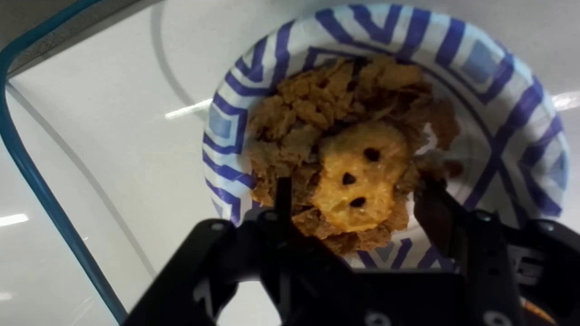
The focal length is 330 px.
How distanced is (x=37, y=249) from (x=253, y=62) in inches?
13.47

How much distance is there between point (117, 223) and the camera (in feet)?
0.89

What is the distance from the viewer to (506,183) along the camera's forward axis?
0.13 m

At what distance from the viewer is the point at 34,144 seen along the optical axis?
251 millimetres

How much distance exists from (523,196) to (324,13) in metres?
0.10

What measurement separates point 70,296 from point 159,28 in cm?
33.4

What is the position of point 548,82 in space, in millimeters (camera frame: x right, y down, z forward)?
(104, -33, 134)

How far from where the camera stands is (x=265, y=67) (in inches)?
5.09

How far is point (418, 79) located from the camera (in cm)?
13.7

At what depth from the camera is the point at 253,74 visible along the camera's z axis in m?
0.13

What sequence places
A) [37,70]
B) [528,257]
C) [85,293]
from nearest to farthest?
[528,257] < [37,70] < [85,293]

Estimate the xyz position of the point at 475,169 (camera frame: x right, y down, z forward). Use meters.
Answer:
(0.084, 0.003, 0.153)

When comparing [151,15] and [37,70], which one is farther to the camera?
[37,70]

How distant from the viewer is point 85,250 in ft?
0.76

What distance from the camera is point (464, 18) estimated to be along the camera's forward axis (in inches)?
5.21

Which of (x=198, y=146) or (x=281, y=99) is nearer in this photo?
(x=281, y=99)

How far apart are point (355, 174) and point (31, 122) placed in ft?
0.77

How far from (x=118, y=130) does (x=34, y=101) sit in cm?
6.8

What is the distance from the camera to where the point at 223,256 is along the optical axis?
10.9 centimetres

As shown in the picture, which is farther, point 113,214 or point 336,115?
point 113,214

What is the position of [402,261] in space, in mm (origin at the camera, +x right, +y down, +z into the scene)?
(59, 52, 179)

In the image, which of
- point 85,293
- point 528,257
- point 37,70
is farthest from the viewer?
point 85,293

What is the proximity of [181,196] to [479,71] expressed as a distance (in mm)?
195
